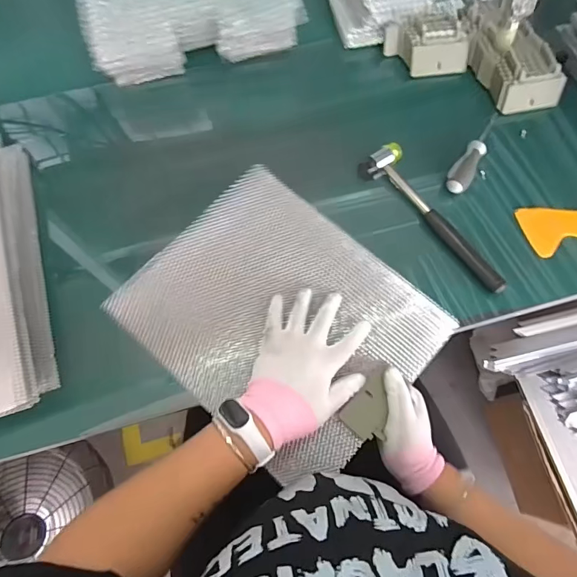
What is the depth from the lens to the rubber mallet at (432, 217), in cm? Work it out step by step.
Edges: (366, 159), (505, 284)
Actual size across the line of sight ≈ 24.7 cm
Size in pixels = √((505 - 366)² + (284 - 159)²) = 187 px
Focal length ≈ 400 px
Depth = focal length × actual size / size in pixels = 400 × 24.7 / 187 = 52.8 cm
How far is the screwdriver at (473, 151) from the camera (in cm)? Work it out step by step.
Edges: (498, 117), (445, 188)
Actual size across the line of sight ≈ 12.4 cm
Size in pixels = √((498 - 445)² + (188 - 117)²) = 89 px
Depth = focal length × actual size / size in pixels = 400 × 12.4 / 89 = 55.7 cm
